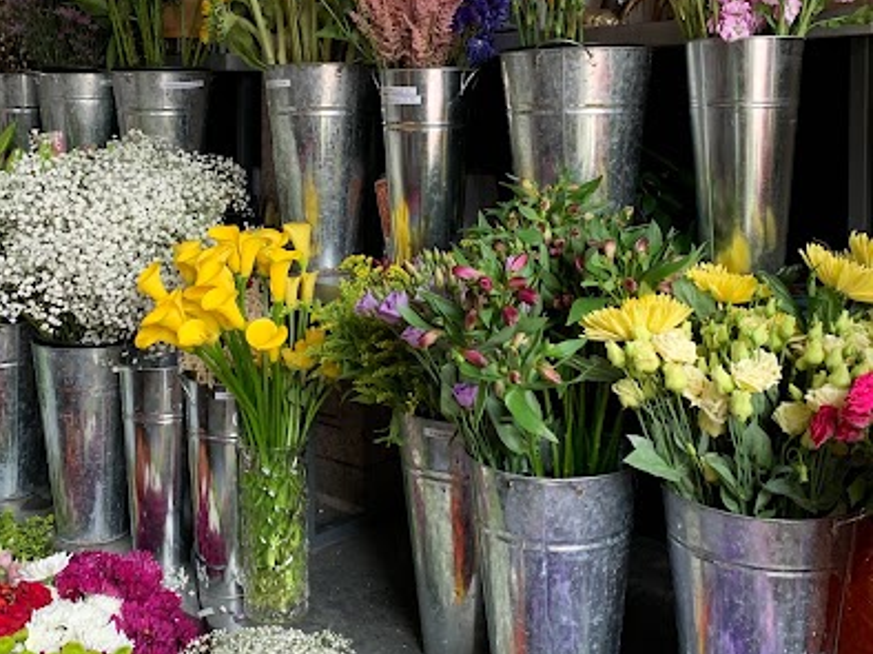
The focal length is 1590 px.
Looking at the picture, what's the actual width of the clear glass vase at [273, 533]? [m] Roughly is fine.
The clear glass vase at [273, 533]: about 0.10 m.

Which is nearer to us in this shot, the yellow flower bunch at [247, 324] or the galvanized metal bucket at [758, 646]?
The nearer one is the galvanized metal bucket.

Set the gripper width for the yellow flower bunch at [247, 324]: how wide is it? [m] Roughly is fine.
The yellow flower bunch at [247, 324]: about 0.26 m.

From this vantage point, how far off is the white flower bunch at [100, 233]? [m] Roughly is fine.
The depth is 2.44 m.

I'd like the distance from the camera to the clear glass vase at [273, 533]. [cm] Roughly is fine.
Around 227 cm.

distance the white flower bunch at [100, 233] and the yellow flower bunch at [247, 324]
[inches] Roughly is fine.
~14 in

